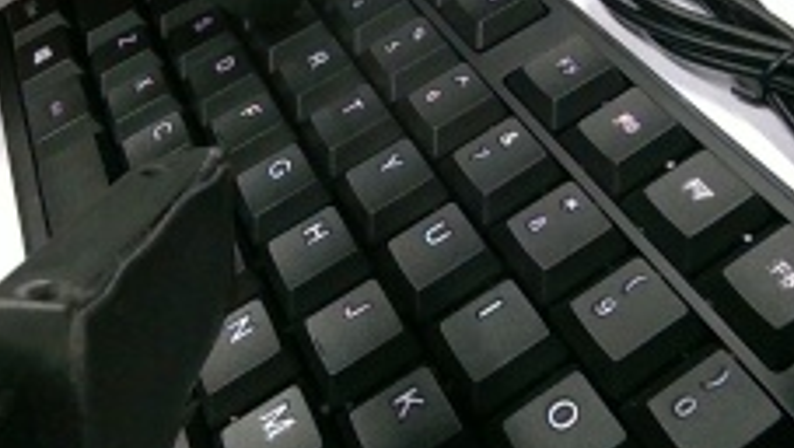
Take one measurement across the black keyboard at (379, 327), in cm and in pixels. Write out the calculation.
True span ≈ 10.4 cm
Edge pixels: (191, 427), (730, 143)
Apparent span = √((730 - 191)² + (427 - 143)²) = 609 px
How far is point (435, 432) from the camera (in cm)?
11.3
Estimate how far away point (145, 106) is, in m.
0.176
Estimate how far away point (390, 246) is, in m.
0.135
